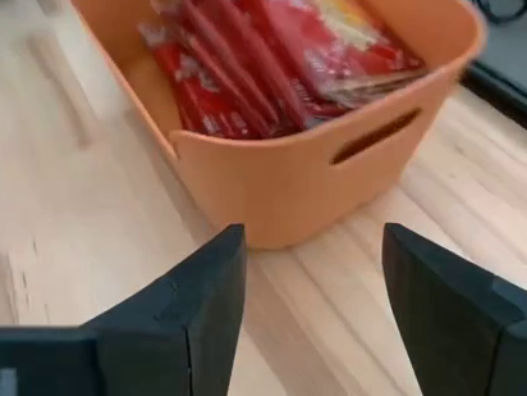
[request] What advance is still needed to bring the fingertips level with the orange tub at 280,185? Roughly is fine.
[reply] about 4 in
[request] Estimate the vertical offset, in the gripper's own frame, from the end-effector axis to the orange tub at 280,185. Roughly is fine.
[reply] down: 1 in
